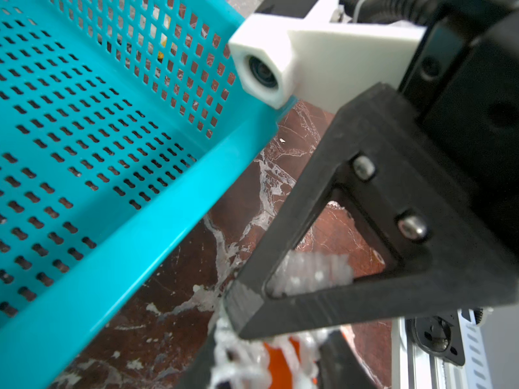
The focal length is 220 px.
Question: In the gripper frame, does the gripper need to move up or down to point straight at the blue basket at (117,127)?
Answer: In the end effector's frame, pointing straight at the blue basket at (117,127) requires the gripper to move up.

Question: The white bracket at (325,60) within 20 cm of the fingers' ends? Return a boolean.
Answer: True

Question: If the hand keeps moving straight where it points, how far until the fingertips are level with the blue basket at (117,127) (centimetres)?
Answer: I'd say 13.0 cm.

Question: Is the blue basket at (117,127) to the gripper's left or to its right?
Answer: Left, I think.

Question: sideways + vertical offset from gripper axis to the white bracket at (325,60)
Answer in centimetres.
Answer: Go 1.9 cm to the right and 9.3 cm up.

